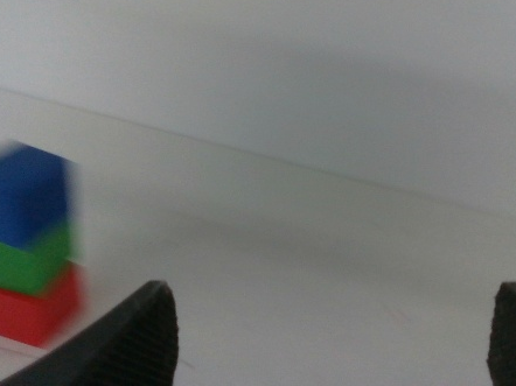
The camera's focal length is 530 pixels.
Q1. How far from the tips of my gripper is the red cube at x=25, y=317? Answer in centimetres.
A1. 36 centimetres

